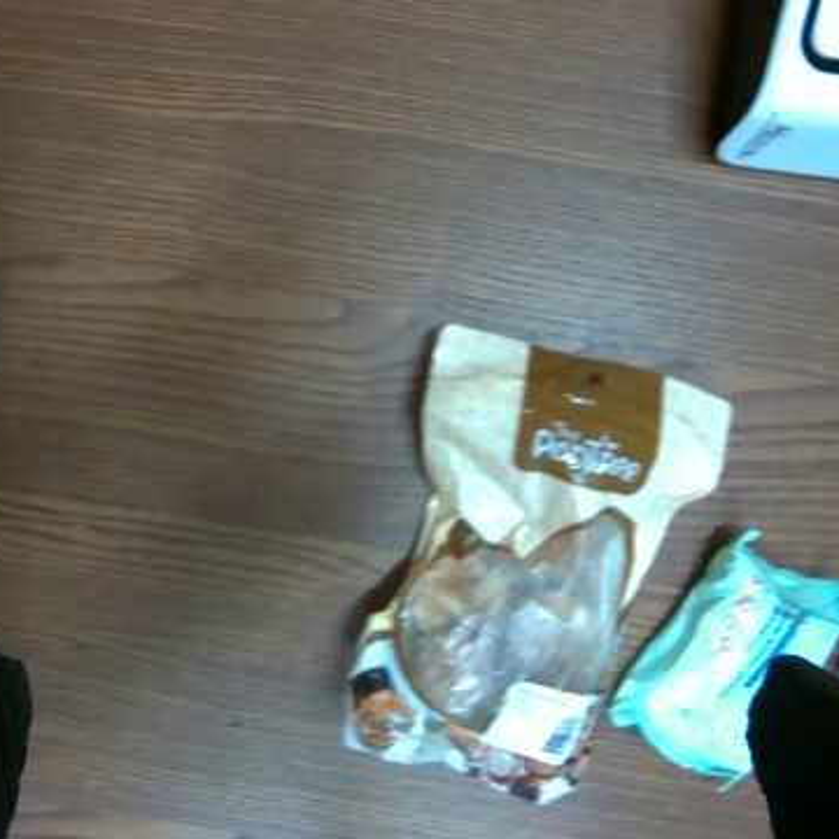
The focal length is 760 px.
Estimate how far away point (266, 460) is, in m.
0.393
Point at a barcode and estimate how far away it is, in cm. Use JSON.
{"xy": [569, 725], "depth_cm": 37.2}
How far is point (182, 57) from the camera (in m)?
0.388
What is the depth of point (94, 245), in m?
0.389
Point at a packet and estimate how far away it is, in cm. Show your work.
Location: (574, 443)
Edges: (481, 780), (589, 363)
Size in the image = sqrt((589 - 481)^2 + (780 - 363)^2) = 431 px
Actual size ≈ 21.1 cm
Distance from the camera = focal length * actual size / size in the image = 760 * 21.1 / 431 = 37.2 cm
